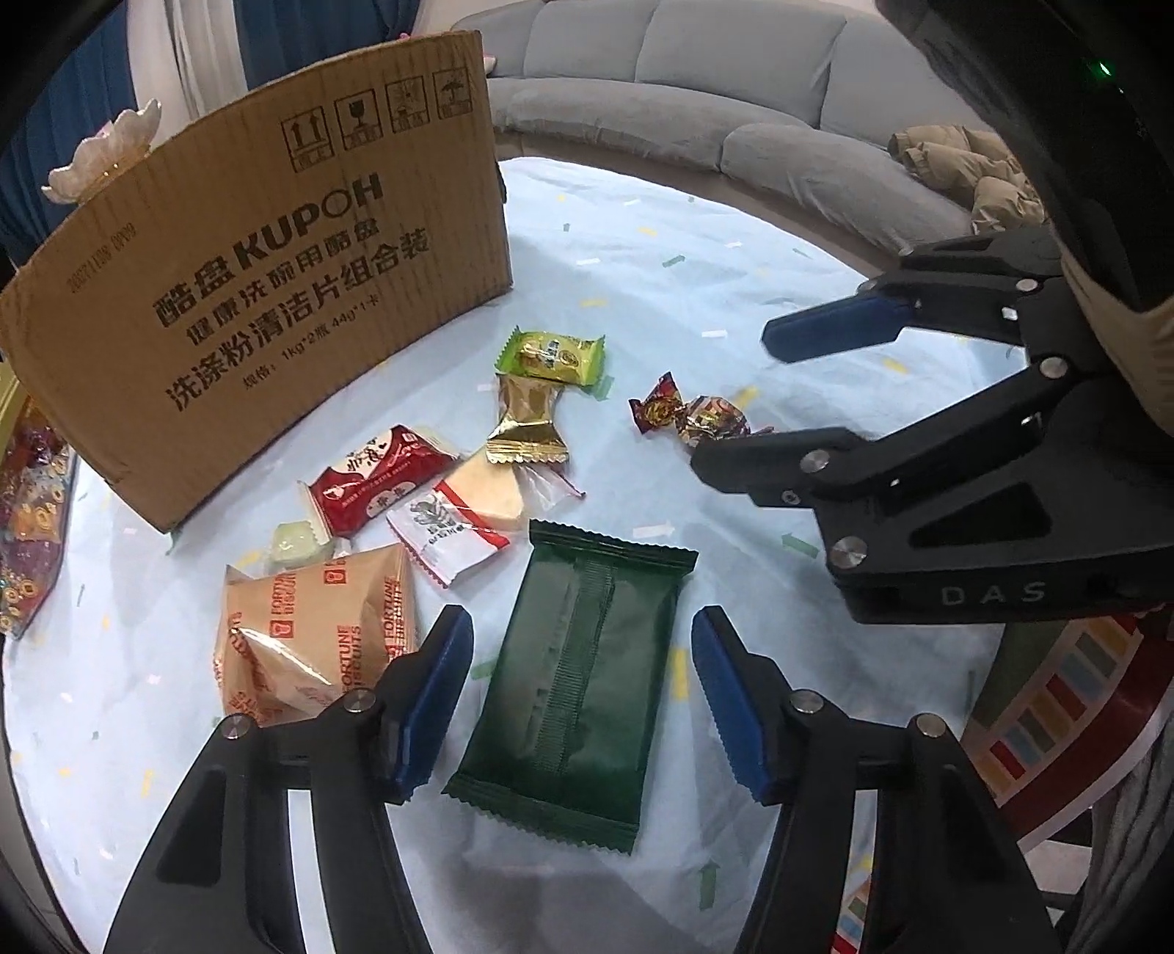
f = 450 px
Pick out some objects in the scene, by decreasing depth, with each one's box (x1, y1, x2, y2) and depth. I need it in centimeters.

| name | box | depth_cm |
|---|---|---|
| green wrapped candy | [496, 327, 604, 388] | 18.5 |
| gold wrapped candy | [485, 374, 569, 464] | 16.0 |
| red candy wrapper | [299, 425, 459, 542] | 15.2 |
| red and white packet | [387, 481, 509, 588] | 14.4 |
| pale green candy | [269, 520, 333, 572] | 14.4 |
| dark green snack packet | [444, 521, 698, 853] | 11.0 |
| brown fortune biscuit packet | [214, 545, 417, 726] | 9.6 |

